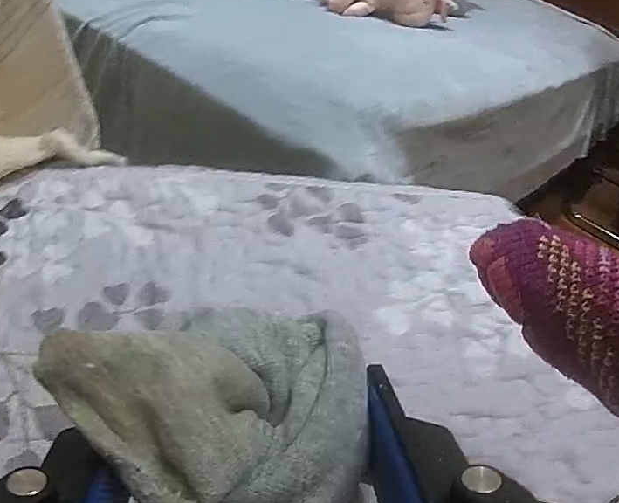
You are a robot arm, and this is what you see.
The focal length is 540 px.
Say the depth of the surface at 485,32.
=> 127.4 cm
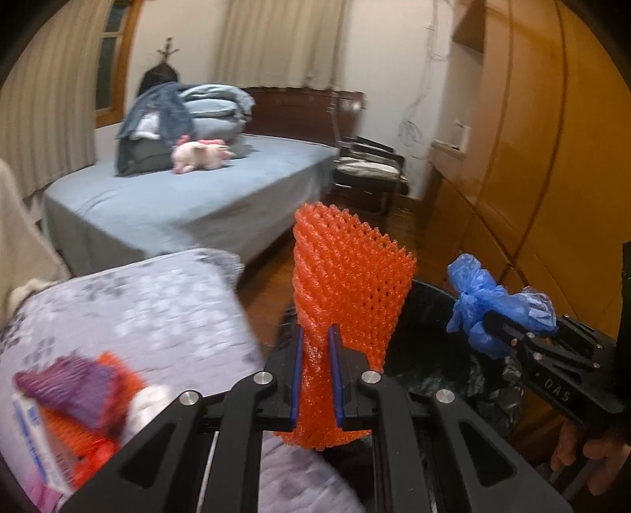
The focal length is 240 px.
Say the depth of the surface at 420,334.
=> 41.8 cm
